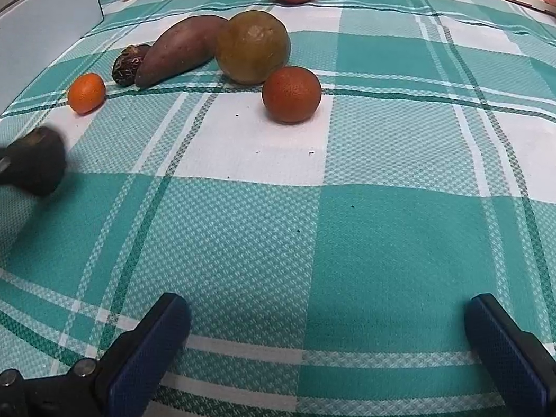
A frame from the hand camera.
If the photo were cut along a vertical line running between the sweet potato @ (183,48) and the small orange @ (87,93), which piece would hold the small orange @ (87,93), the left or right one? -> Left.
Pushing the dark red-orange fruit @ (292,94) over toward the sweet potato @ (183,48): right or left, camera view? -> Left.
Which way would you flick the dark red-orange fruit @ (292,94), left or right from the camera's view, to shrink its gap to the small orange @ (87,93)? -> Left.
